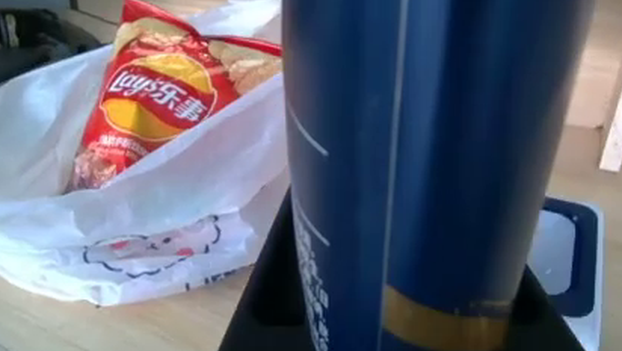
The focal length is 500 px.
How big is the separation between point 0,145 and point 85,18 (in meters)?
0.569

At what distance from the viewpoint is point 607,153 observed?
43.1 centimetres

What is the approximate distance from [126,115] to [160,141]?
2.5 centimetres

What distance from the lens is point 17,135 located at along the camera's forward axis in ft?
1.170

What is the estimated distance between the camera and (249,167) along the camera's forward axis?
272 mm

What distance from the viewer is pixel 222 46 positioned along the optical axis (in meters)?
0.341

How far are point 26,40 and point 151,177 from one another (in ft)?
2.600

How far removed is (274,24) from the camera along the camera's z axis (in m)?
0.412

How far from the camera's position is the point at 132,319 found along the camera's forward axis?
0.300m

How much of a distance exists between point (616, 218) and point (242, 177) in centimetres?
29.0

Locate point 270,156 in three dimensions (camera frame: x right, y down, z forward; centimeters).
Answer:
(-2.1, -1.0, 27.9)

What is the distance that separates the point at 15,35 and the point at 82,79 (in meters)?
0.626

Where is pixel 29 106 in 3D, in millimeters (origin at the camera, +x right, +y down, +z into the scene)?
(-195, -48, 359)

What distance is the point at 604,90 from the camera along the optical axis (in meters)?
0.487

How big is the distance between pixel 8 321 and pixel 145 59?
0.180 meters

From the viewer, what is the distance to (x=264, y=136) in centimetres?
27.5

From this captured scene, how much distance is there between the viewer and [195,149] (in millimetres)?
258

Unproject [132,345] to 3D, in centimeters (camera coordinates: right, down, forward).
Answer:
(-10.0, 9.6, 28.2)
